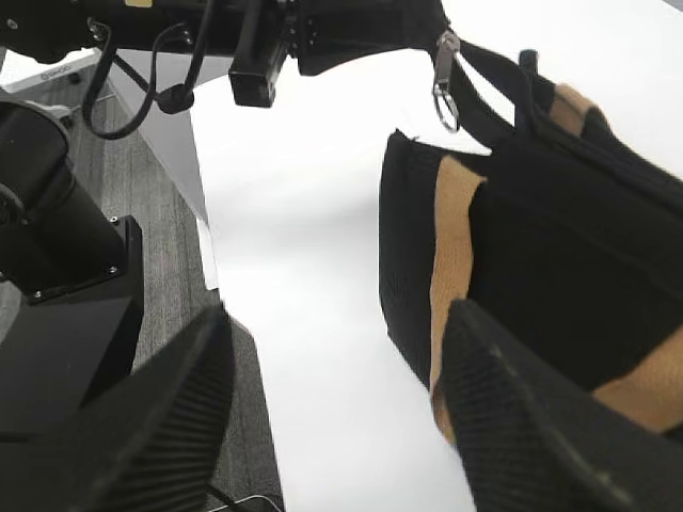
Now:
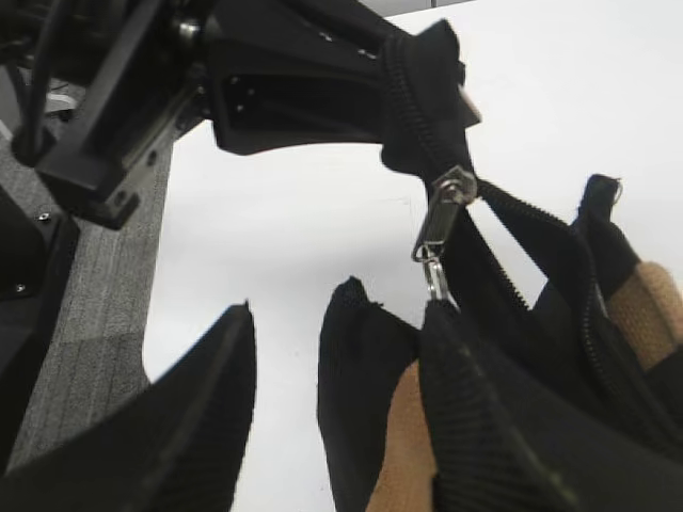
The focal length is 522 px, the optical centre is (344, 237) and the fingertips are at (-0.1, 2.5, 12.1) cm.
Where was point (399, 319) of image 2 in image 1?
[429, 145]
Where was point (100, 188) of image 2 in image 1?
[265, 75]
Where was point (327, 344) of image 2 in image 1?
[386, 176]
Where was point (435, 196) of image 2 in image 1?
[440, 50]
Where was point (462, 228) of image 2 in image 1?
[456, 72]
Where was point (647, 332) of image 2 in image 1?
[569, 123]
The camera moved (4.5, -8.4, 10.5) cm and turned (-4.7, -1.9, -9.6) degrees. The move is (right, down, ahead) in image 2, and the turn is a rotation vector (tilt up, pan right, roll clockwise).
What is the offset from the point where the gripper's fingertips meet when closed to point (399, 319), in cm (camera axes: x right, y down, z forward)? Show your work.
Match in image 1: (429, 145)
Lens distortion: small
Without the rotation = (429, 145) rotated by (4.7, 1.9, 9.6) degrees = (467, 117)
Disparity in y = 117 - 319 = -202 px
Pixels from centre = 117 - 237 = -120 px
Depth = (focal length * move down - pixels from centre * move ahead) / disparity = (522 * (-8.4) - (-120) * 10.5) / (-202) = (-4384.8 - (-1260)) / (-202) = -3124.8 / (-202) = 15.5 cm
Right of the camera = (x - centre x) * depth / focal length = (399 - 344) * 15.5 / 522 = 1.6 cm
Down from the camera = (y - centre y) * depth / focal length = (319 - 237) * 15.5 / 522 = 2.4 cm
Offset = (right, down, depth) - fingertips = (1.6, 2.4, 15.5) - (-0.1, 2.5, 12.1) = (1.7, -0.1, 3.4) cm
Would the fingertips close on that exact spot? no
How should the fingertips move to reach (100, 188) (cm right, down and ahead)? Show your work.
Match in image 1: (265, 75)
Lens distortion: small
Without the rotation = (265, 75) rotated by (4.7, 1.9, 9.6) degrees = (313, 18)
Disparity in x = 313 - 100 = 213 px
Pixels from centre = 313 - 344 = -31 px
Depth = (focal length * move right - pixels from centre * move ahead) / disparity = (522 * 4.5 - (-31) * 10.5) / 213 = (2349 - (-325.5)) / 213 = 2674.5 / 213 = 12.6 cm
Right of the camera = (x - centre x) * depth / focal length = (100 - 344) * 12.6 / 522 = -5.9 cm
Down from the camera = (y - centre y) * depth / focal length = (188 - 237) * 12.6 / 522 = -1.2 cm
Offset = (right, down, depth) - fingertips = (-5.9, -1.2, 12.6) - (-0.1, 2.5, 12.1) = (-5.8, -3.7, 0.5) cm
Would the fingertips close on that exact spot? no
